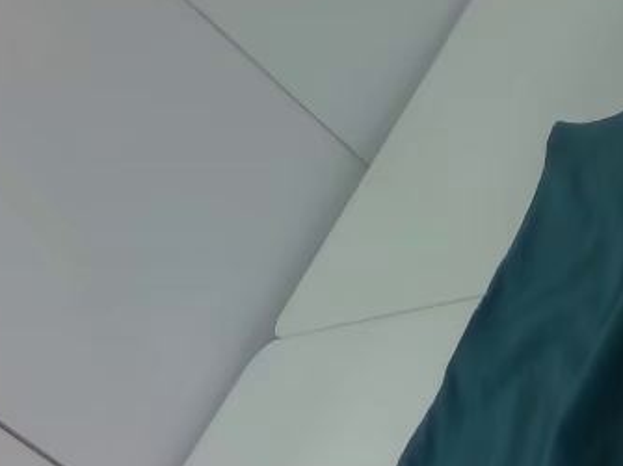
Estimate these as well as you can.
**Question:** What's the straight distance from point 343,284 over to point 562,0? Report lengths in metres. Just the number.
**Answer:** 0.302

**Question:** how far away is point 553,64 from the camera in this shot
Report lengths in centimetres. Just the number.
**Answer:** 85.5

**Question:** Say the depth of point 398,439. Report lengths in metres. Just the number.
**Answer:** 0.656

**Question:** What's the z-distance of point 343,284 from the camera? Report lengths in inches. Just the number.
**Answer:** 35.2

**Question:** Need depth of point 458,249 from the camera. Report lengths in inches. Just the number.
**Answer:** 30.2

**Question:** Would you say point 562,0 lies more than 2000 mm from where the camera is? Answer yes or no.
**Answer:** no

